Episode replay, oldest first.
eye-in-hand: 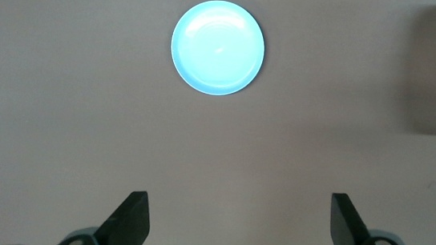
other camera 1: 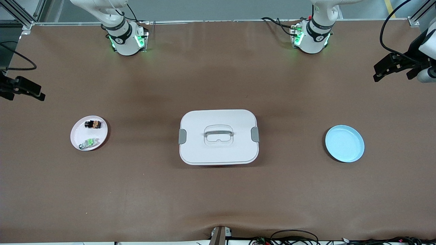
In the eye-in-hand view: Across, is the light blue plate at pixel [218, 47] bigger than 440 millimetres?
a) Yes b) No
b
